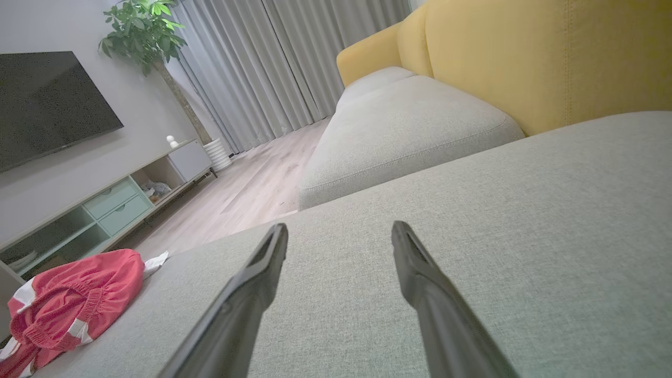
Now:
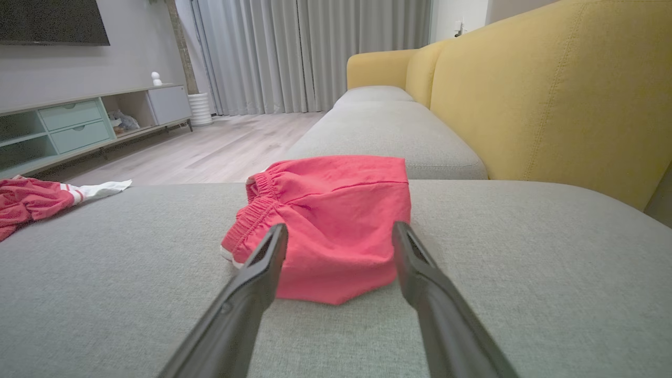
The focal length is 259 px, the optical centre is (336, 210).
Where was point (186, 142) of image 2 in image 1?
[214, 189]
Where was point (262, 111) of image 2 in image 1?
[273, 136]
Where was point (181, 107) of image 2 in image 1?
[200, 159]
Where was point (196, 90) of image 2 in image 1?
[209, 139]
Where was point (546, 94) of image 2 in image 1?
[562, 19]
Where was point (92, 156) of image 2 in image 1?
[140, 228]
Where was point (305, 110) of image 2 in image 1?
[311, 121]
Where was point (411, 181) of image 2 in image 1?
[438, 169]
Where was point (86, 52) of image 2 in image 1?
[106, 139]
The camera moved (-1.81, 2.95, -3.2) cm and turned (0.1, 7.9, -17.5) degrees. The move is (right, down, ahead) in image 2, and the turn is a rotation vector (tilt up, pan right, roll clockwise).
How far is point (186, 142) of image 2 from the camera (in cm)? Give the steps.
Same point in image 1: (214, 189)
Lens distortion: small
Without the rotation = (214, 189) rotated by (-0.1, -7.9, 17.5) degrees = (181, 144)
Disparity in x = 181 − 186 = -5 px, too small to triangulate
Depth by eye ≈ 246.2 cm
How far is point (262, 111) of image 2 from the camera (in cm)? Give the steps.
Same point in image 1: (273, 136)
Lens distortion: small
Without the rotation = (273, 136) rotated by (-0.1, -7.9, 17.5) degrees = (261, 112)
Disparity in x = 261 − 262 = -1 px, too small to triangulate
Depth by eye ≈ 374.4 cm
